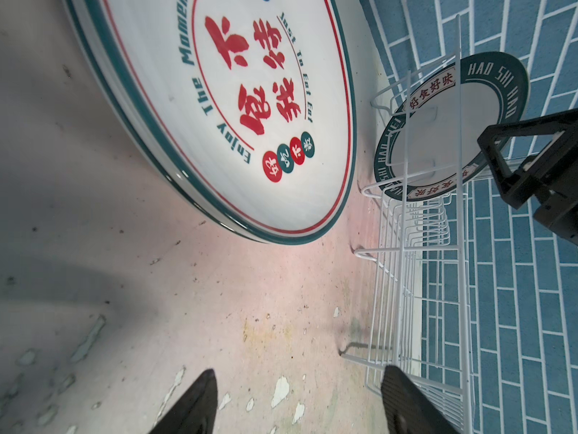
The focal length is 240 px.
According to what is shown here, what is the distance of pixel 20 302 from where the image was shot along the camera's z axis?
3.28 inches

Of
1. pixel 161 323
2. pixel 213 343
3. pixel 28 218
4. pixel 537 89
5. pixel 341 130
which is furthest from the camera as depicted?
pixel 537 89

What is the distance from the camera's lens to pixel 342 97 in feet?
0.740

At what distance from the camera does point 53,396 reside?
8.6 cm

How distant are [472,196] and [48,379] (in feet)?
2.996

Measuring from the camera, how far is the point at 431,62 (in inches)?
17.95

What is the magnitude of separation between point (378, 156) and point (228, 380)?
344mm

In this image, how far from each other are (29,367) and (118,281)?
3.5cm

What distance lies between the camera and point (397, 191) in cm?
32.4

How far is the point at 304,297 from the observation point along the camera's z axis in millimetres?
211

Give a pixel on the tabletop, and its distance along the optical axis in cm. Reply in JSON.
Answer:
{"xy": [75, 263], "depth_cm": 9.5}

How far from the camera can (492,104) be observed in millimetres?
270

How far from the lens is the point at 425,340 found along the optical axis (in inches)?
26.43

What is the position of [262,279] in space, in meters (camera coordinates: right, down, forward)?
(-0.018, 0.043, 0.173)

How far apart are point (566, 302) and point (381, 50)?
0.690m

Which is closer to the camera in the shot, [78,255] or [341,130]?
[78,255]

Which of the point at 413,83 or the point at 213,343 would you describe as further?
the point at 413,83

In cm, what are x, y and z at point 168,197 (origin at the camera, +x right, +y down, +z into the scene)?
(-6.0, -0.8, 12.6)
